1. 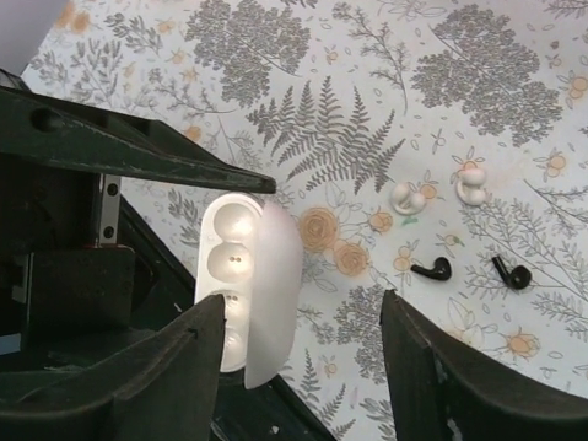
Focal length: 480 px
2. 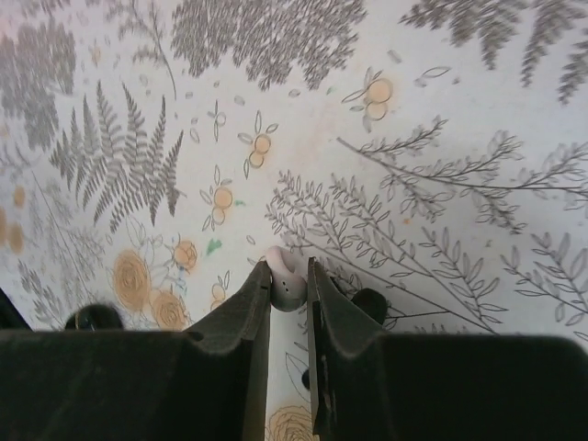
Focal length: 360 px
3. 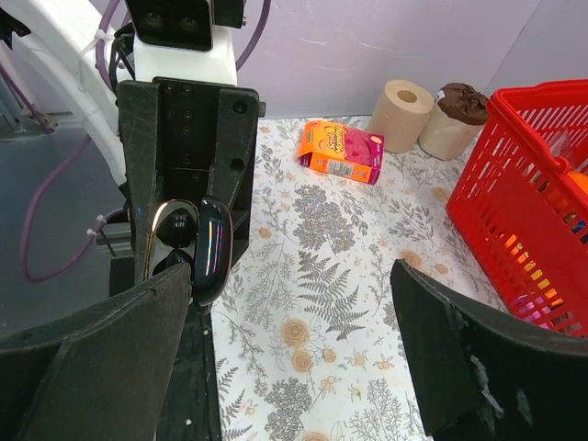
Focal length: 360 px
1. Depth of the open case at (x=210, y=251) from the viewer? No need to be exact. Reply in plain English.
By my estimate, the open case at (x=210, y=251) is 16 centimetres from the camera.
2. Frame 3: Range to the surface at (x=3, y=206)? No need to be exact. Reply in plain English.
Measured from the camera, the surface at (x=3, y=206) is 58 centimetres away.
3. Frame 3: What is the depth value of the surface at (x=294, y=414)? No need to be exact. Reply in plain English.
The distance between the lens and the surface at (x=294, y=414) is 45 centimetres.
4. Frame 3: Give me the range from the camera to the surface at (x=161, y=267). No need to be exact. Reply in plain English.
The camera is separated from the surface at (x=161, y=267) by 17 centimetres.
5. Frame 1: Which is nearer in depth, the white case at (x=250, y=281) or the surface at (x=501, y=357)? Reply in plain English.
Of the white case at (x=250, y=281) and the surface at (x=501, y=357), nearest the camera position is the white case at (x=250, y=281).
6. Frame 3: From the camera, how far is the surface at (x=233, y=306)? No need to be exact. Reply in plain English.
From the lens, the surface at (x=233, y=306) is about 53 centimetres away.
